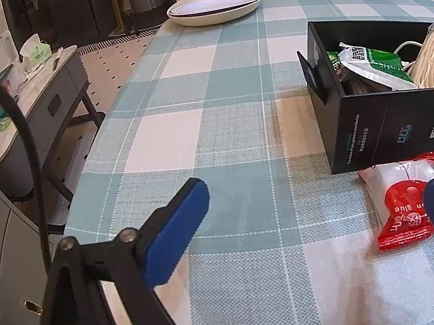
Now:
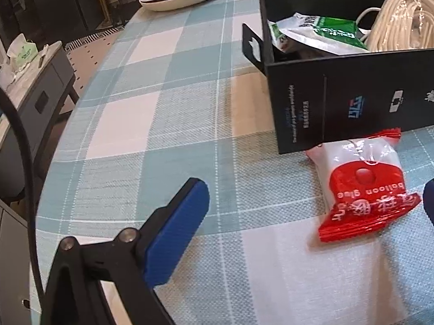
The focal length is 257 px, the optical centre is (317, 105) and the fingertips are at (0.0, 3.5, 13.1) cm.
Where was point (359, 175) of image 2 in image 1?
[409, 192]
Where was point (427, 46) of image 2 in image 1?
out of view
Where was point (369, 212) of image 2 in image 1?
[420, 223]
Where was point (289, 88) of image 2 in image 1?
[356, 117]
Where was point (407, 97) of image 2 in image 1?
out of view
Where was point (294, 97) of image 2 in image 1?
[358, 125]
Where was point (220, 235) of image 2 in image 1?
[283, 249]
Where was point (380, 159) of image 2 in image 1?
[424, 179]
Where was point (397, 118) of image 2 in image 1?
[433, 143]
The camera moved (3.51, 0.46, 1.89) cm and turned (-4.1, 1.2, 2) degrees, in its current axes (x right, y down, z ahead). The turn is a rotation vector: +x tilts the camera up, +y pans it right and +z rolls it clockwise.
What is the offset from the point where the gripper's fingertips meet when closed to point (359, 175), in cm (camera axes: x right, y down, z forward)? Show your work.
Match in image 1: (409, 192)
Lens distortion: too large to triangulate
Depth ~ 13.9 cm
Right of the camera ~ 2.4 cm
Down from the camera ~ 3.9 cm
From the fingertips = (right, down, depth) - fingertips = (2.4, 3.9, 13.9) - (0.0, 3.5, 13.1) = (2.4, 0.4, 0.8) cm
If I closed now, would that point be between the fingertips? maybe
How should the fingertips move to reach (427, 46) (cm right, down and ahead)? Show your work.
Match in image 1: out of view, so can't triangulate
Depth ~ 17.2 cm
Right of the camera ~ 8.0 cm
Down from the camera ~ -4.3 cm
From the fingertips = (right, down, depth) - fingertips = (8.0, -4.3, 17.2) - (0.0, 3.5, 13.1) = (8.0, -7.8, 4.1) cm
If I closed now, would that point be between the fingertips? no
